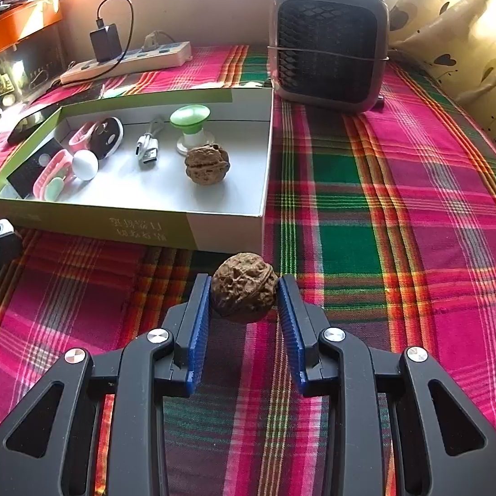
Input: To protect a centred gripper from the plaid cloth at 401,224, on which side should a bumper pad go, left or right?
Output: Right.
Input: If you cut the picture in two and binned the half without the part of the plaid cloth at 401,224, which half, right or left, did you bin?
Output: Left.
